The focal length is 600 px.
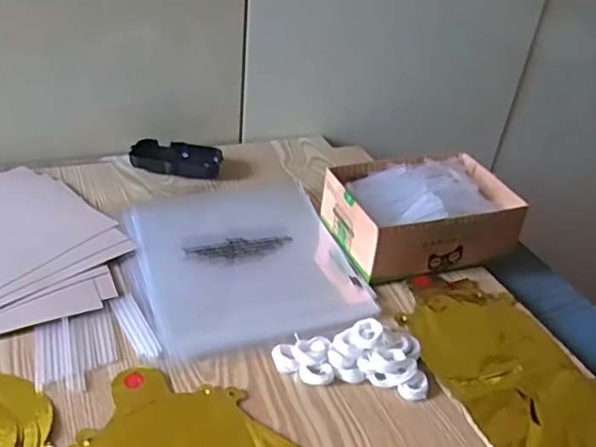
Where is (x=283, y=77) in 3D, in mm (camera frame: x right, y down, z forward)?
(-20, -204, 833)

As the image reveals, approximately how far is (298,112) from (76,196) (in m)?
0.342

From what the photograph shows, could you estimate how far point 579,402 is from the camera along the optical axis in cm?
49.4

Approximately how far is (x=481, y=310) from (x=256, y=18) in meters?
0.456

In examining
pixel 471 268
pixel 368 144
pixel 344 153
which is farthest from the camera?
pixel 368 144

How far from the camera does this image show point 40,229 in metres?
0.627

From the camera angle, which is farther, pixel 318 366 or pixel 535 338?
pixel 535 338

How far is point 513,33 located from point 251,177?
481mm

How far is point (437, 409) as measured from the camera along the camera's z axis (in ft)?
1.610

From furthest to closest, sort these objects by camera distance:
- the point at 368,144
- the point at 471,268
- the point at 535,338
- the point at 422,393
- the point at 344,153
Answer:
the point at 368,144
the point at 344,153
the point at 471,268
the point at 535,338
the point at 422,393

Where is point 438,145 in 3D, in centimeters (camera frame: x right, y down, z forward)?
(23.4, -13.0, 99.2)

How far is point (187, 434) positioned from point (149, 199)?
1.079 ft

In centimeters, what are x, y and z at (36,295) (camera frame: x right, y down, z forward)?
(-24.3, 6.7, 55.4)

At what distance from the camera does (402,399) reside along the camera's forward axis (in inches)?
19.45

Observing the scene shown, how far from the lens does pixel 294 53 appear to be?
825 millimetres

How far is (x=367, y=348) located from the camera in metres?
0.517

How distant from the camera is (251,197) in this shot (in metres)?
0.714

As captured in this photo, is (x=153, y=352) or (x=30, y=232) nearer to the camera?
(x=153, y=352)

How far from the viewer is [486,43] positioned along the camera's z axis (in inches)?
36.31

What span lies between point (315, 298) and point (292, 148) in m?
0.321

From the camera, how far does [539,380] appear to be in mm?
512

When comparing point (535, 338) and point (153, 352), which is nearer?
point (153, 352)

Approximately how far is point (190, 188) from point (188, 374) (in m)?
0.295
